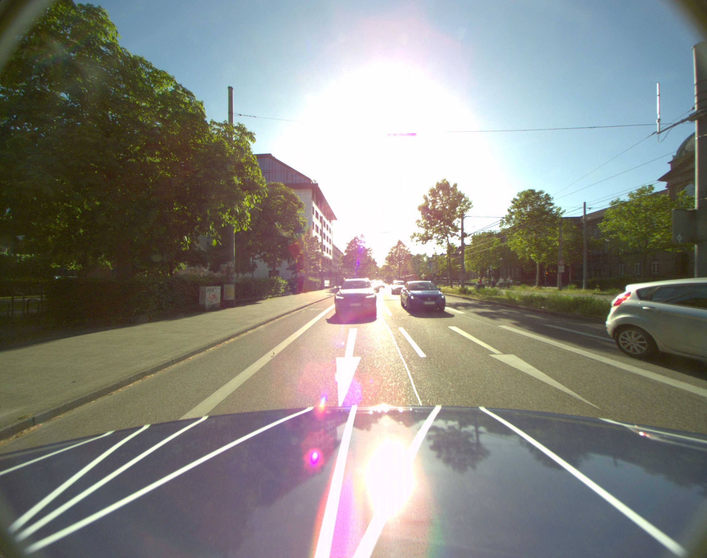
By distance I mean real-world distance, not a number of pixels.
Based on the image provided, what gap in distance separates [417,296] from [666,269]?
58257 millimetres

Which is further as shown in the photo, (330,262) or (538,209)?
(330,262)

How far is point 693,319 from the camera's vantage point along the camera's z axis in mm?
3786

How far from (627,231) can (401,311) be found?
31.9m

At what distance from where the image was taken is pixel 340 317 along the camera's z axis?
37.3 ft

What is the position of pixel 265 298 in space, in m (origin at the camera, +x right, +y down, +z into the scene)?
(-6.74, 1.28, 18.74)

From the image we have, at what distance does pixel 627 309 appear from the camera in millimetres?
4669

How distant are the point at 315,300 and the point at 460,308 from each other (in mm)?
11233

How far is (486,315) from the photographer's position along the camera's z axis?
433 inches

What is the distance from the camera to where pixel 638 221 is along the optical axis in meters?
26.3

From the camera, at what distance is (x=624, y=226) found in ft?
88.1

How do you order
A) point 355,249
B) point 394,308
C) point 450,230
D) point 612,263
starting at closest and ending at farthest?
1. point 394,308
2. point 450,230
3. point 355,249
4. point 612,263

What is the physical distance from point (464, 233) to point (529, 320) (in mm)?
17709

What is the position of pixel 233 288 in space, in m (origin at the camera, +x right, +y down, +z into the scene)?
(-6.49, 0.37, 13.23)

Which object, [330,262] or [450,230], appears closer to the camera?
[450,230]

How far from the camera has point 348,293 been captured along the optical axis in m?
11.3

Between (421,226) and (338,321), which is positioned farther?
(421,226)

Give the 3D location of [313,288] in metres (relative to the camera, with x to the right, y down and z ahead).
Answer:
(-5.83, 0.88, 35.06)

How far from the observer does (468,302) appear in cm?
1662

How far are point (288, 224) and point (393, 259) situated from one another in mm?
48997

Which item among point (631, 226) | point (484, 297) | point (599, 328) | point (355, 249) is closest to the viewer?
point (599, 328)

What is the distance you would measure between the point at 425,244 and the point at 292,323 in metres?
19.6

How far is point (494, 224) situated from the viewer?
23.2 meters
